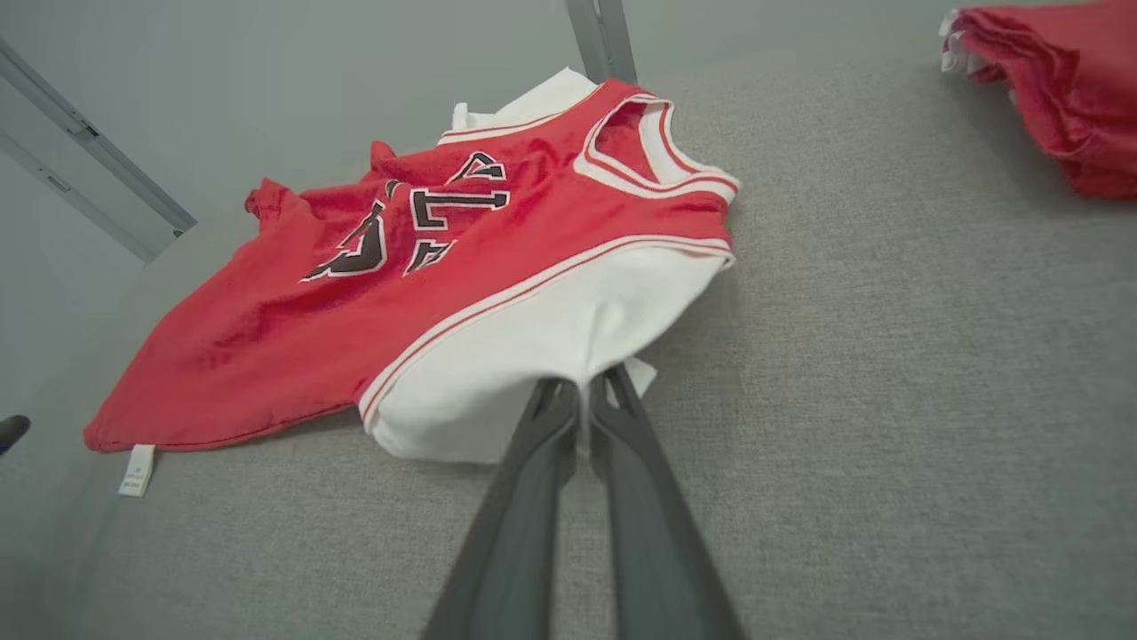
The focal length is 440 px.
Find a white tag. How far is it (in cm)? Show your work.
Position in the image: (136, 478)
Opposite edges: (130, 495), (148, 445)
Size in the image = √((148 − 130)² + (495 − 445)²) = 53 px
Real size ≈ 3.1 cm
Depth = focal length × real size / size in the image = 440 × 3.1 / 53 = 25.7 cm
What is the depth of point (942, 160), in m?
0.21
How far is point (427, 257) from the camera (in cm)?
27.2
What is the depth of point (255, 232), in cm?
43.5
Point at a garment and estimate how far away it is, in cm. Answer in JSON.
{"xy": [436, 283], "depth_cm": 25.1}
